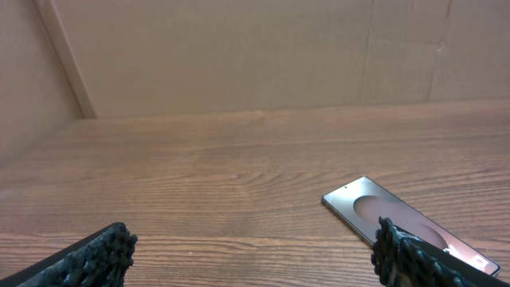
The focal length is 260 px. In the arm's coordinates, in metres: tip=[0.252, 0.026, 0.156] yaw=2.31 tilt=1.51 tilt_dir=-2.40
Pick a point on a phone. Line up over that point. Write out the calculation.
Phone: pixel (360, 202)
Going straight down, the gripper lands: below the image
Error right in the image ≈ 0.119 m
Error up in the image ≈ 0.174 m
Image right, in the arm's axes = (cos(yaw), sin(yaw)) = (cos(2.31), sin(2.31)) = (-0.674, 0.739)
Image up, in the arm's axes = (-sin(yaw), cos(yaw)) = (-0.739, -0.674)
Move = error right × image right + error up × image up = 0.119 × (-0.674, 0.739) + 0.174 × (-0.739, -0.674) = (-0.209, -0.029) m
Goal = tip + move = (0.252, 0.026) + (-0.209, -0.029) = (0.043, -0.003) m
Distance to move = √((-0.209)² + (-0.029)²) = 0.211 m
Already lined up (within 0.02 m)? 0.211 ≥ 0.02, so no
